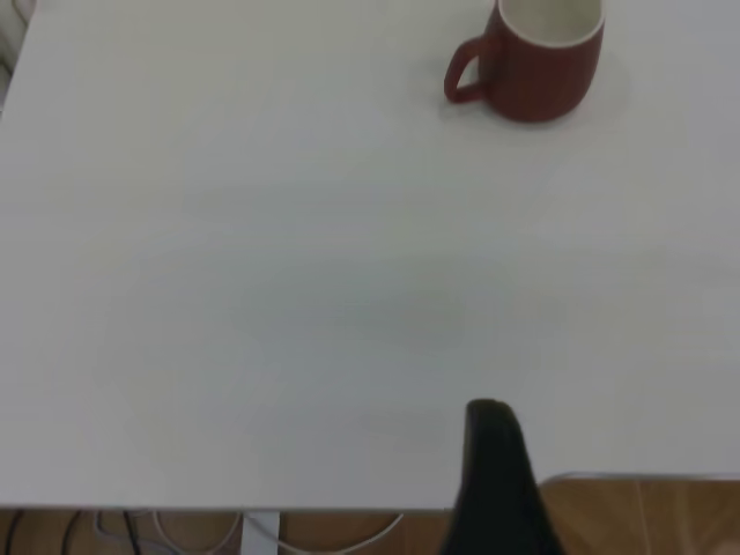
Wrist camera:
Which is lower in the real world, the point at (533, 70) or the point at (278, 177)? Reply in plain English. It's the point at (278, 177).
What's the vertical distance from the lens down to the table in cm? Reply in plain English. The camera is at 47.8 cm.
